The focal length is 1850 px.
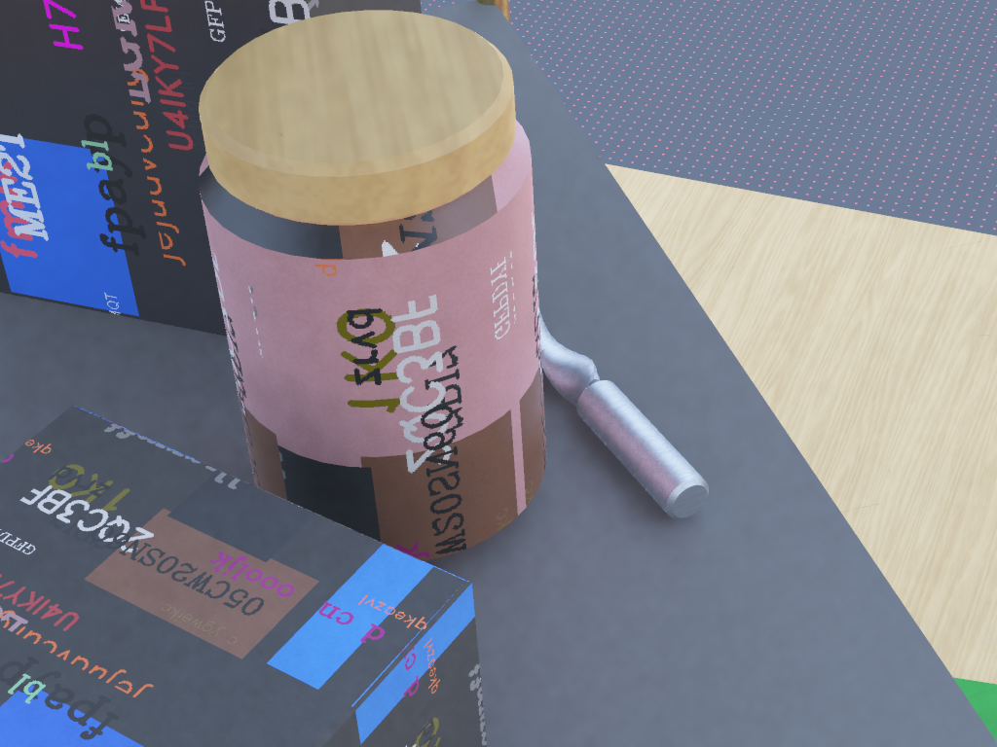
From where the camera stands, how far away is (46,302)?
0.53 meters

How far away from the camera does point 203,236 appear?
19.18 inches

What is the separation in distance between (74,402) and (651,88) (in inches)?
75.16

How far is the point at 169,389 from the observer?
492 millimetres

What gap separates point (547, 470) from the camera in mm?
459

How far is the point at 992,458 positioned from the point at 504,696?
1.758ft

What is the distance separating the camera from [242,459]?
0.47 metres

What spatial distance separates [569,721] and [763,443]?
101 millimetres

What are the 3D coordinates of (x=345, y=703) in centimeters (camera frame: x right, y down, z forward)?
(-2.7, 5.8, 32.4)

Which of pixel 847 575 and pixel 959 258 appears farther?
pixel 959 258

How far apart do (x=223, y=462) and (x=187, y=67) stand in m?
0.10

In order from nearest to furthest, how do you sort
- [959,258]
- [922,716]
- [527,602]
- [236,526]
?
[236,526]
[922,716]
[527,602]
[959,258]

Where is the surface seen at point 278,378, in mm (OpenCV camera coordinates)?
(-48, 1, 402)

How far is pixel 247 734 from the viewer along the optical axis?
0.32 metres

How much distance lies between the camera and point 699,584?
426 millimetres

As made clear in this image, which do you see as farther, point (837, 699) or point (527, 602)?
point (527, 602)

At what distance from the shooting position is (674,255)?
40.40 inches
